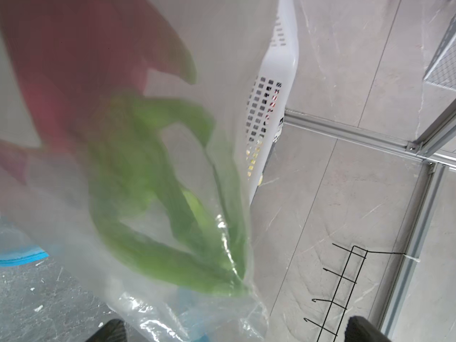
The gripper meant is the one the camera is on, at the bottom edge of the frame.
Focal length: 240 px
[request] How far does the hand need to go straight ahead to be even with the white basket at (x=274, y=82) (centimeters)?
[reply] 37.7
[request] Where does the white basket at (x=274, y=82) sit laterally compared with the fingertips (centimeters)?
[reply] 6.3 right
